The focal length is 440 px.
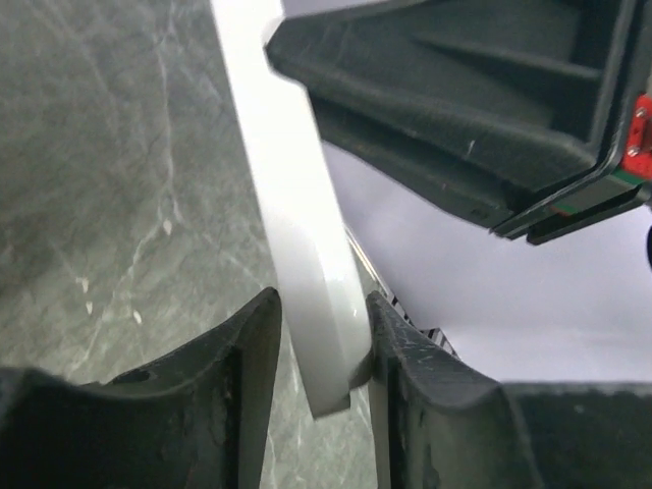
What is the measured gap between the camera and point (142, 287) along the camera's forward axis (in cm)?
31.2

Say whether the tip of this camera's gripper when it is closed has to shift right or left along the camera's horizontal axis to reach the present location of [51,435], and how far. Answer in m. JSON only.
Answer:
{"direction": "left", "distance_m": 0.024}

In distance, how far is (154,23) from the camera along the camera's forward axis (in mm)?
399

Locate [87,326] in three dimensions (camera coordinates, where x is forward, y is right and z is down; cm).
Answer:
(27.7, -14.9, 5.1)

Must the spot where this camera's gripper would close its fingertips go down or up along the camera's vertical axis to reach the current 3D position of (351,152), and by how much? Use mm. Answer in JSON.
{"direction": "up", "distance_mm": 46}

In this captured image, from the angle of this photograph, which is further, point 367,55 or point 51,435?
point 367,55

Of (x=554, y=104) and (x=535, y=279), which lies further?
(x=535, y=279)

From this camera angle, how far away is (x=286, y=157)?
109 millimetres

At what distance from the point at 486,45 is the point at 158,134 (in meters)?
0.314

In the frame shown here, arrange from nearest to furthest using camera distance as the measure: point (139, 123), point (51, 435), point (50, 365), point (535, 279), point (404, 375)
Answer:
point (51, 435) < point (404, 375) < point (50, 365) < point (139, 123) < point (535, 279)

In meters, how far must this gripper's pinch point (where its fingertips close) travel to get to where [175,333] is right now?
0.207

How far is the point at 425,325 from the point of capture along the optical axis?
0.624 meters

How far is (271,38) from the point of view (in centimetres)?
10.9

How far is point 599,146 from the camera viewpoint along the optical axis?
96 mm

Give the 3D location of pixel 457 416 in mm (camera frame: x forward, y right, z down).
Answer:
(42, 13, 17)

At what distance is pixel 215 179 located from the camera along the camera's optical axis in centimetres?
39.5

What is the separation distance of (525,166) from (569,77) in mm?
23

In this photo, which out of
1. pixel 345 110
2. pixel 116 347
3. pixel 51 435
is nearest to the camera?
pixel 51 435

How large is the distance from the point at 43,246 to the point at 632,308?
1.832ft

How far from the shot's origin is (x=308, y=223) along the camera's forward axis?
4.25 inches

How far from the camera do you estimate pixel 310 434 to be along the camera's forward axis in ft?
1.258

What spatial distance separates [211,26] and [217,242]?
23.8 cm

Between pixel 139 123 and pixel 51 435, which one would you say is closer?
pixel 51 435

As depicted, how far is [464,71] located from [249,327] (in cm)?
8.3

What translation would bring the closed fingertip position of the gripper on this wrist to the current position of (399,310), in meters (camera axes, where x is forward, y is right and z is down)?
(0.446, 0.102, 0.071)

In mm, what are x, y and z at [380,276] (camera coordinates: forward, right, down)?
(574, 72, 42)

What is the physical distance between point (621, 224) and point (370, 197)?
0.275 m
